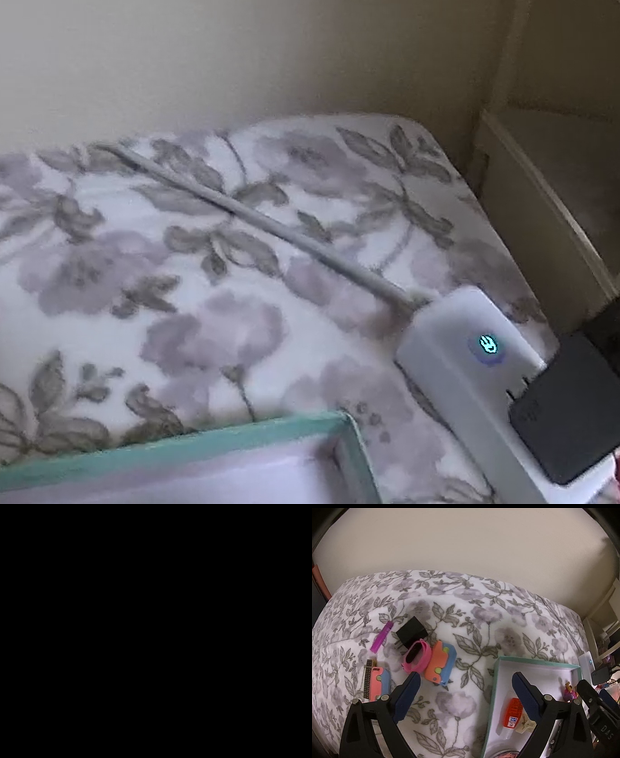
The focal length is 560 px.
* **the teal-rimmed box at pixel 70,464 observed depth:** 17.6 centimetres
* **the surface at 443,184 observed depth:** 38.2 centimetres
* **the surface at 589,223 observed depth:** 56.5 centimetres
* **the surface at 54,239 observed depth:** 29.4 centimetres
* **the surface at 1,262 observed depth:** 27.7 centimetres
